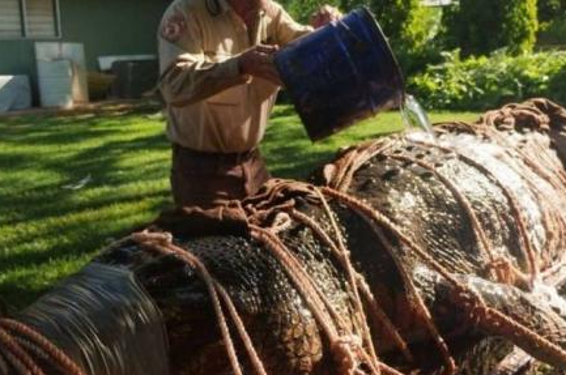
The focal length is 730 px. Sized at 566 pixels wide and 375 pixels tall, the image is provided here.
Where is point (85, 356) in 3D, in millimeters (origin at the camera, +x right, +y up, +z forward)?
(-489, -418, 1807)

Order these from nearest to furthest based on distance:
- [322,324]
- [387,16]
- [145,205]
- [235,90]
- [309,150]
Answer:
[322,324] → [235,90] → [145,205] → [309,150] → [387,16]

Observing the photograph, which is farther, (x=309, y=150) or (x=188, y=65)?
(x=309, y=150)

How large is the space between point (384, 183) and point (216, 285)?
1.09 m

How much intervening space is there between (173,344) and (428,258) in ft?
3.39

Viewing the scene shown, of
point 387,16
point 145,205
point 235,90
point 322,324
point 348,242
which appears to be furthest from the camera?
point 387,16

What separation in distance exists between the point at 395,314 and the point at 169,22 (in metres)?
1.53

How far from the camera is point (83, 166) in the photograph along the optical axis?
7605mm

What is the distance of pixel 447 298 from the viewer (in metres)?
2.65

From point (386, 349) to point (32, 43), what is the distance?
1330 centimetres

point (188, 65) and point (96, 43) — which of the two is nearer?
point (188, 65)

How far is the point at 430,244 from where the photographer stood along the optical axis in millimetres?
2833

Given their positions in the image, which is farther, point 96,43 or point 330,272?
point 96,43

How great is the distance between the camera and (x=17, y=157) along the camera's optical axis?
322 inches

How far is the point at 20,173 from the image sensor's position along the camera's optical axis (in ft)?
24.1

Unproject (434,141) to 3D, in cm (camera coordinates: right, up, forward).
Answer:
(72, 22, 346)

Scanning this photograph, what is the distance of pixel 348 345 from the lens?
7.04ft

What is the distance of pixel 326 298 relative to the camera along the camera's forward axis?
2256 mm

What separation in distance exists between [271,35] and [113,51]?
12756 mm

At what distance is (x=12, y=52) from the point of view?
45.8 ft

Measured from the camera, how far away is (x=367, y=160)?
3044mm

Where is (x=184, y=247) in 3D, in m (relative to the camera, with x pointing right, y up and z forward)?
(-0.30, -0.18, 2.23)

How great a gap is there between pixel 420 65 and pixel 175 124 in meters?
10.6
